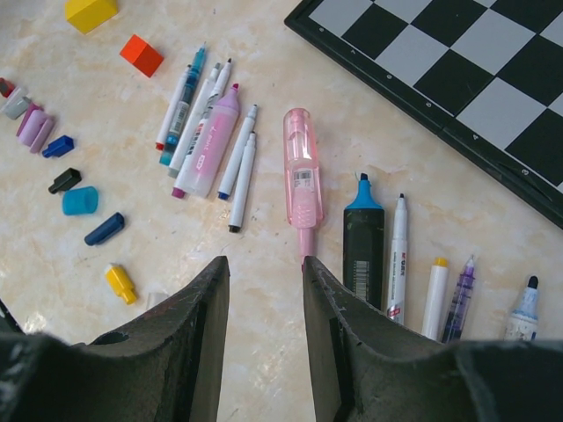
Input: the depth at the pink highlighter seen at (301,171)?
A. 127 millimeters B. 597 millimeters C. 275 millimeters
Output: C.
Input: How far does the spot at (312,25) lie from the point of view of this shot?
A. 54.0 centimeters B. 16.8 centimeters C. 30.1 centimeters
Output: C.
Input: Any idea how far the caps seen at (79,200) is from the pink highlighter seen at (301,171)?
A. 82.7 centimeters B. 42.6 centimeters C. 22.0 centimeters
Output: C.
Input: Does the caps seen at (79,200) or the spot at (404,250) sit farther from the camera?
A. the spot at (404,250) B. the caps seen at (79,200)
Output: B.
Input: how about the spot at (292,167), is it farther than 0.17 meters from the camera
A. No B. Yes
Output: B.
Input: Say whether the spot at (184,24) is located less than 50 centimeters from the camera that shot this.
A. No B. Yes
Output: B.
